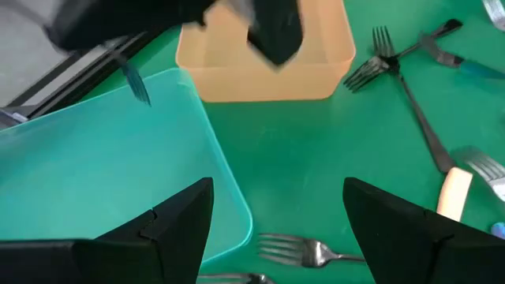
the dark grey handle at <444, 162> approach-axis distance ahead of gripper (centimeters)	15
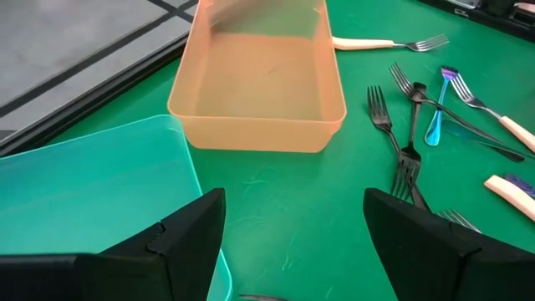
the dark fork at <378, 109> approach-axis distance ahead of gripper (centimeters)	27
